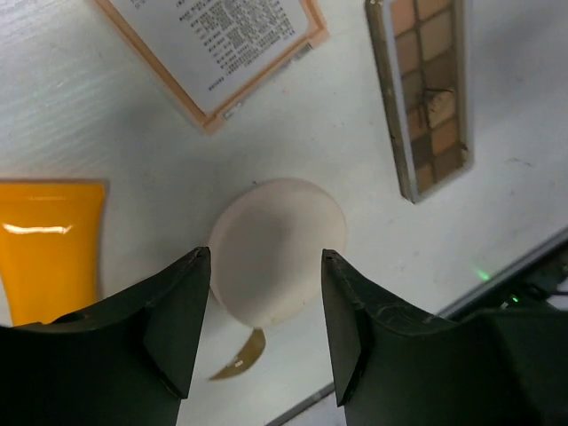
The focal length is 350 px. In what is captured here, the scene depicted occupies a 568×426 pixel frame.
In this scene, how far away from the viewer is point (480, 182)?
10.46 inches

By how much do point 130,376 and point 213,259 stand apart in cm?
12.3

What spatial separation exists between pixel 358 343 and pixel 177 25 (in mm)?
123

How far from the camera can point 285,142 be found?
0.180 m

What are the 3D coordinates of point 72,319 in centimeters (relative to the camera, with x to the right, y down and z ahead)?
(-4.3, 2.2, 7.3)

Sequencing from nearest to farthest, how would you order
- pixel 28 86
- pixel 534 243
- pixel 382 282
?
pixel 28 86, pixel 382 282, pixel 534 243

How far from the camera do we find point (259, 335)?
0.223m

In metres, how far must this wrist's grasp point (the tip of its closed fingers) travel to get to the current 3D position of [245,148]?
0.057

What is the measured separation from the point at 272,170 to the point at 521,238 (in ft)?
0.964

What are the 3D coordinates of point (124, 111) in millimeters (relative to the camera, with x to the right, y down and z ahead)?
(-63, -43, 143)

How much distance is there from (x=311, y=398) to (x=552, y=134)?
0.309m

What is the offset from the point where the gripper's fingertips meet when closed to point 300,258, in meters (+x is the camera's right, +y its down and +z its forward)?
(0.020, 0.011, 0.078)

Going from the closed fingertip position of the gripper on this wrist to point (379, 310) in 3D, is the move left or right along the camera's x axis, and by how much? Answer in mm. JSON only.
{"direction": "right", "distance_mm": 29}

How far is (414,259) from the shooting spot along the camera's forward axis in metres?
0.283

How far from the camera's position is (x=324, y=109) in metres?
0.180

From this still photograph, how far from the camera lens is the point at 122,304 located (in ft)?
0.280

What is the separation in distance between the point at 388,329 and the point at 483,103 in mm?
218

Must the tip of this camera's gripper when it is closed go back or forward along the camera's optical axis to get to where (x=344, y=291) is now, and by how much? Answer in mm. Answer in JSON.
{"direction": "back", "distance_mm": 54}

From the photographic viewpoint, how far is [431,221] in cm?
26.6

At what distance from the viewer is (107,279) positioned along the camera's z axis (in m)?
0.180

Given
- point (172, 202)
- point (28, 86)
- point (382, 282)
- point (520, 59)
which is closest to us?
point (28, 86)

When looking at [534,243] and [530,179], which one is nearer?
[530,179]

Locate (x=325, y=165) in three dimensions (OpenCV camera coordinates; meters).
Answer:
(0.027, -0.029, 0.198)

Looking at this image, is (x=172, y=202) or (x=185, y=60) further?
(x=172, y=202)

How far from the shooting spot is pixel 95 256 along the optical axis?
0.533 ft

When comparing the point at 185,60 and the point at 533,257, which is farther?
the point at 533,257

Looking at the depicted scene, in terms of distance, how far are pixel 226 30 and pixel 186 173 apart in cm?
6.6
